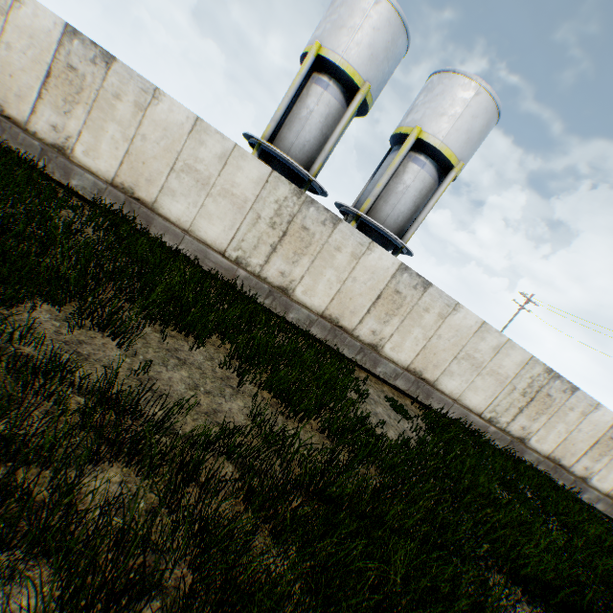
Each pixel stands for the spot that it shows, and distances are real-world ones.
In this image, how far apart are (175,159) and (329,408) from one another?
26.0 ft

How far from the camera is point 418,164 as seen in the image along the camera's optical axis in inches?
589

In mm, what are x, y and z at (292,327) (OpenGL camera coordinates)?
(-431, -639, -9516)

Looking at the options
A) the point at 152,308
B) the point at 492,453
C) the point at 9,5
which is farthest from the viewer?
the point at 492,453

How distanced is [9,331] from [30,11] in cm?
939

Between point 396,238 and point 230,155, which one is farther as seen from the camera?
point 396,238

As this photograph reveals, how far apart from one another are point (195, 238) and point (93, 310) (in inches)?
209

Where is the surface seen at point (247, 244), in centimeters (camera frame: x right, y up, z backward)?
(-182, 191, -947)

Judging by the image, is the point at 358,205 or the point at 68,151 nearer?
the point at 68,151

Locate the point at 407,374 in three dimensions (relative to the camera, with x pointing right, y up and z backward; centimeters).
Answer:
(361, -244, -1094)

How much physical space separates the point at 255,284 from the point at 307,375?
392 cm

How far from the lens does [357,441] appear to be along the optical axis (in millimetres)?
5484

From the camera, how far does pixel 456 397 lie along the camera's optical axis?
1135cm

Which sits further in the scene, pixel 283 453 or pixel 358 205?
pixel 358 205

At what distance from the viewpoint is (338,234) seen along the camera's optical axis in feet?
31.3

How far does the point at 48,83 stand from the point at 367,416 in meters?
11.8

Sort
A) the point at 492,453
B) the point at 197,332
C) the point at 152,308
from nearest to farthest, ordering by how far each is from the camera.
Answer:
the point at 152,308
the point at 197,332
the point at 492,453

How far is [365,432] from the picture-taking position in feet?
21.5

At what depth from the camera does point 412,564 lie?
3.65m

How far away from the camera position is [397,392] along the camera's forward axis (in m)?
11.2

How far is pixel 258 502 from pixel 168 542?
0.94 metres

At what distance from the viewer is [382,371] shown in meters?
10.8

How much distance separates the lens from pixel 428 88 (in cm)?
1479
